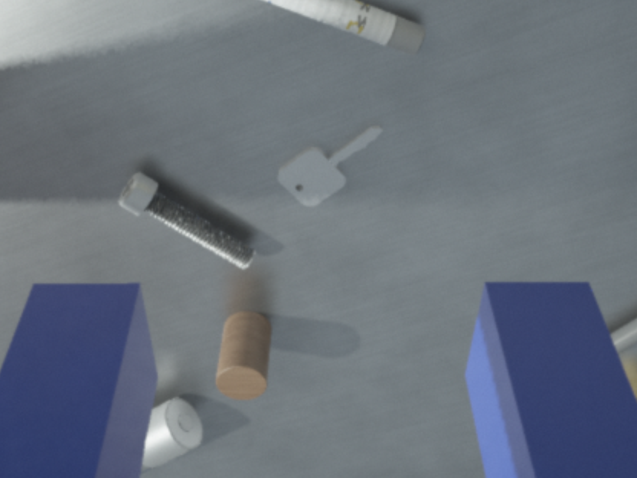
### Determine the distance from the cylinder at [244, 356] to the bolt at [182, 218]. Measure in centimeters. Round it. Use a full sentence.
The Euclidean distance from the cylinder at [244, 356] to the bolt at [182, 218] measures 8 cm.

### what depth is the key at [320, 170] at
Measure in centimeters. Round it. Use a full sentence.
The distance between the lens and the key at [320, 170] is 37 cm.

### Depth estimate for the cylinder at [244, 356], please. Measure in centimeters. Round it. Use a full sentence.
From where the picture was taken, the cylinder at [244, 356] is about 41 cm away.

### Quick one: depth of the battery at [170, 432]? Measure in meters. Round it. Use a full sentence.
The battery at [170, 432] appears at a camera distance of 0.46 m.

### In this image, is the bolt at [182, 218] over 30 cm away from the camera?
Yes.

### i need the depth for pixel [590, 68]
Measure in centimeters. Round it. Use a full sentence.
The z-distance from the camera to pixel [590, 68] is 34 cm.

